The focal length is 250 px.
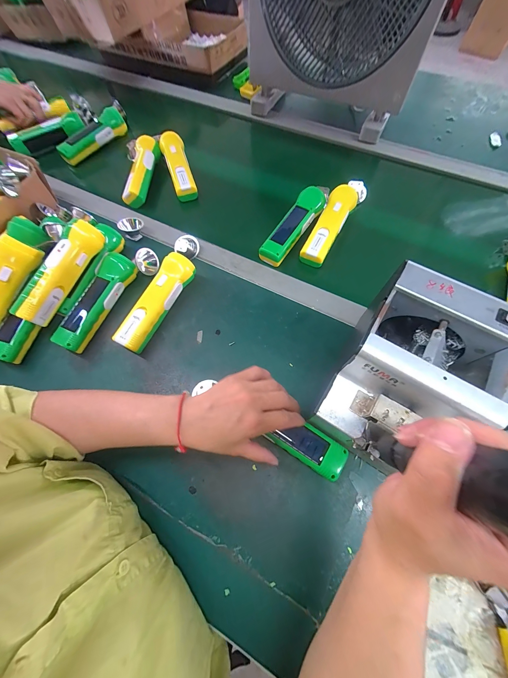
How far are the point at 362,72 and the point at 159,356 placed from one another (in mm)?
701

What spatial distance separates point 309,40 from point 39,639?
938 millimetres

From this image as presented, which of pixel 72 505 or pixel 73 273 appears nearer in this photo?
pixel 72 505

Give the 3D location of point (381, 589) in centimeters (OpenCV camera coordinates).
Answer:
(8.0, 15.9, 15.9)

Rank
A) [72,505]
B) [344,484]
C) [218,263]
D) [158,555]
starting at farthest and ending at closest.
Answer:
[218,263], [344,484], [158,555], [72,505]

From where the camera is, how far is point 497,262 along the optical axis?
45.5 cm

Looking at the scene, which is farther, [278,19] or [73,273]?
[278,19]

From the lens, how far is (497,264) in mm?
456

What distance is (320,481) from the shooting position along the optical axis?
30.9 cm

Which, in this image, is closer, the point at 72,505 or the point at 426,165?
the point at 72,505

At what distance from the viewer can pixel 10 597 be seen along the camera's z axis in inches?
5.61

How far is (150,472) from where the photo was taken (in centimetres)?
31.8

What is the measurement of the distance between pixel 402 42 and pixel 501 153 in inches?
12.45

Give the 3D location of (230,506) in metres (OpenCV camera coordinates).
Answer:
(-0.028, 0.202, 0.302)

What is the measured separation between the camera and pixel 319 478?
12.22 inches

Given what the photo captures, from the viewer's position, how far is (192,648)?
0.668 ft

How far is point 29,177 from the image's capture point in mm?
440

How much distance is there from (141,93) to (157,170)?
1.274 ft

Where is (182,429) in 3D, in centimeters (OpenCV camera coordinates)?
(-7.0, 8.9, 24.5)

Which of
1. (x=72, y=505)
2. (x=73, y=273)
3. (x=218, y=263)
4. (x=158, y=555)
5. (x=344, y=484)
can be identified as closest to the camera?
(x=72, y=505)

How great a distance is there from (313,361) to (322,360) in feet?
0.040

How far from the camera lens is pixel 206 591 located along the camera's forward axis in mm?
272

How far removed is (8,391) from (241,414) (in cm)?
24.6
